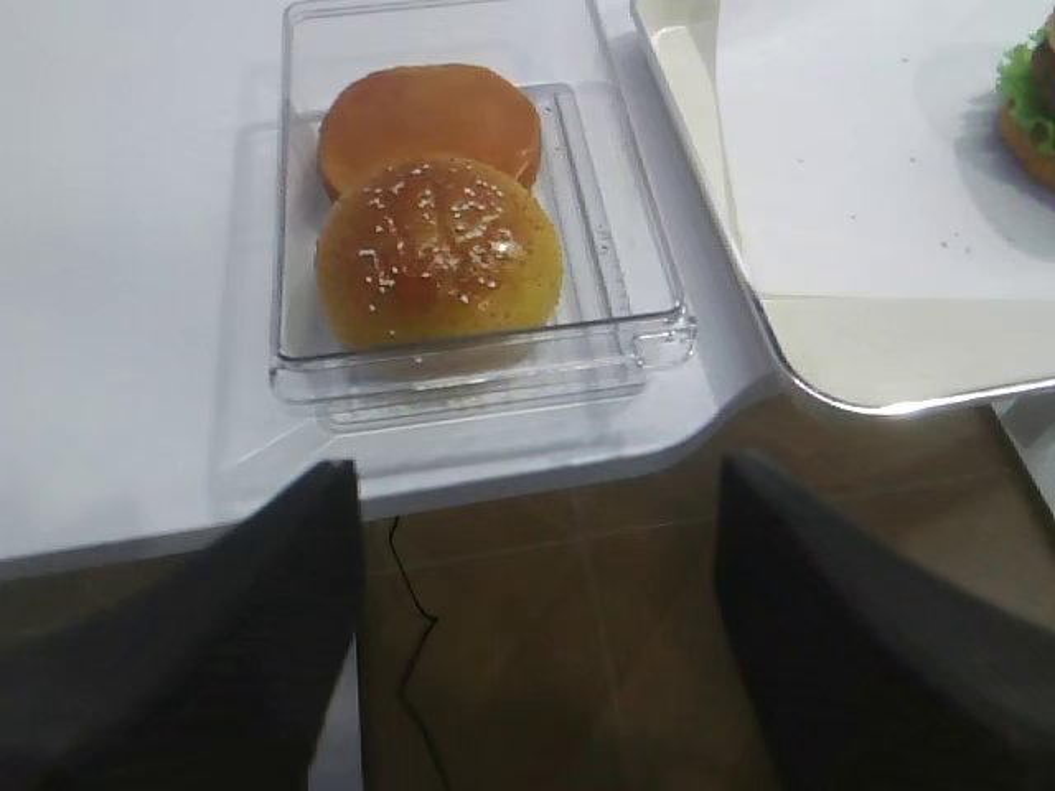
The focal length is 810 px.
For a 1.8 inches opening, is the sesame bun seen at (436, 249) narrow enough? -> no
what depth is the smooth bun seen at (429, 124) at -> 13.6 inches
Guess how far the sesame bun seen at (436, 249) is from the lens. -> 10.7 inches
